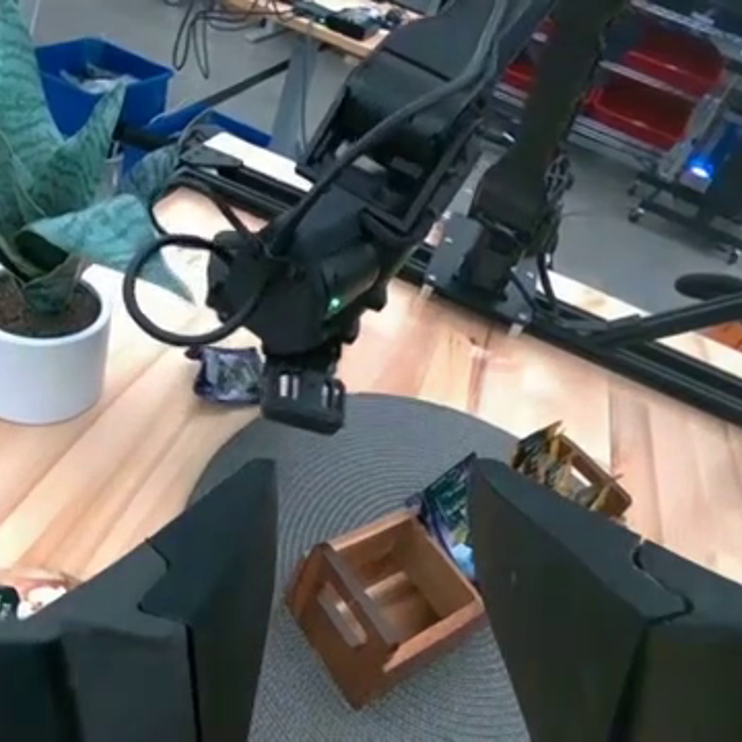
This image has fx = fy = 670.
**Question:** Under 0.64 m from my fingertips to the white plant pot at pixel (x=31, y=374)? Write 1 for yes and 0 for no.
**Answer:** 1

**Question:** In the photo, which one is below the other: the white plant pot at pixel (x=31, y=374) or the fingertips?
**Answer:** the fingertips

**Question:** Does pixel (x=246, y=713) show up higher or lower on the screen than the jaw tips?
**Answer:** lower

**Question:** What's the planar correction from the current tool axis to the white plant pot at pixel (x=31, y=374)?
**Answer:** 0.194 m left / 0.090 m down

